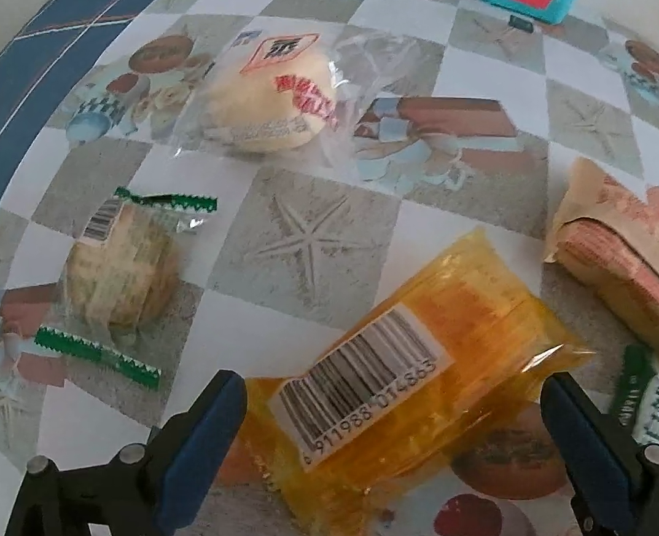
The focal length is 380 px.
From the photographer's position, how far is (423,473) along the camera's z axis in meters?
0.117

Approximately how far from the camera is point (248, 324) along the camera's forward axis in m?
0.142

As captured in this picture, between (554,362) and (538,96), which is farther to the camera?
(538,96)

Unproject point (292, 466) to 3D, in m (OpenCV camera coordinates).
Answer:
(-0.012, 0.056, 0.098)

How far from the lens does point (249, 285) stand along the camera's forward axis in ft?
0.485

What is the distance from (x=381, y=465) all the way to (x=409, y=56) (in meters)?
0.207

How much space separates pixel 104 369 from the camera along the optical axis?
0.451ft

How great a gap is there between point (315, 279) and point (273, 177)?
0.052 metres

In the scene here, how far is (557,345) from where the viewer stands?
0.327 ft

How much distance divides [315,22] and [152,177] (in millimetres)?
145

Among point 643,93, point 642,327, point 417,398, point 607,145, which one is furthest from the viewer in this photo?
point 643,93

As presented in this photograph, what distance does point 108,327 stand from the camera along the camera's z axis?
0.404ft

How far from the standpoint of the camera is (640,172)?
0.522 ft

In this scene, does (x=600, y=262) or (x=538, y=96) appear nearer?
(x=600, y=262)

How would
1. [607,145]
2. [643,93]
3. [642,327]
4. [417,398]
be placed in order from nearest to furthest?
[417,398] → [642,327] → [607,145] → [643,93]

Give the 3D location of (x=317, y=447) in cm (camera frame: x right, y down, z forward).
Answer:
(-0.4, 4.7, 9.2)

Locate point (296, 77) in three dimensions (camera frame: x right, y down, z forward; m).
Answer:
(-0.014, -0.069, 0.126)

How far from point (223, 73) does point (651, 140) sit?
25.6 cm

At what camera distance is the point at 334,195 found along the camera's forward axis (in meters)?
0.160

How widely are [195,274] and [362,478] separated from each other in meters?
0.103

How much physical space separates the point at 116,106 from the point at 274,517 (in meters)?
0.235

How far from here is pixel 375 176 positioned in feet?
0.535

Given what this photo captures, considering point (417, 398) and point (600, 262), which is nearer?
point (417, 398)
